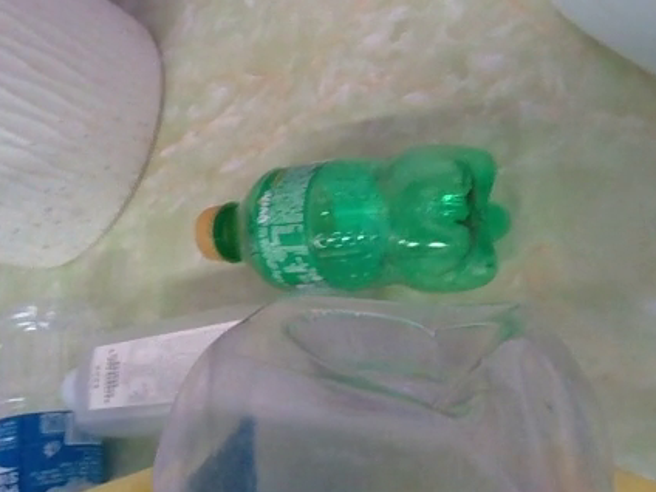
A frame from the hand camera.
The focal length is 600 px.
How much distance separates the camera from point <469, 41>? Measure in cm. Use a full sentence. -> Point <469, 41> has a depth from the camera of 30.0 cm.
Does the camera see point <242, 127> at a greater distance than the green bottle @ <375, 226>? Yes or no? -> Yes.
From the camera, how far is point <485, 123>? Measure in cm. Use a full sentence. -> The estimated depth of point <485, 123> from the camera is 28.4 cm.
Tell me the distance from the viewpoint to point <370, 93>. Measure in cm. Use a full sentence. -> The range from the camera to point <370, 93> is 33.1 cm.
What distance separates point <461, 127> from the camera? Measure in cm. Use a full sentence. -> The photo places point <461, 127> at a depth of 29.2 cm.
How far does the camera sit from point <359, 215>? Measure in cm. Use a full sentence. -> The camera is separated from point <359, 215> by 24.4 cm.
From this vantage point, how far off is point <138, 33>? Measure in cm. Use a full sentence. -> Measured from the camera, point <138, 33> is 45.5 cm away.
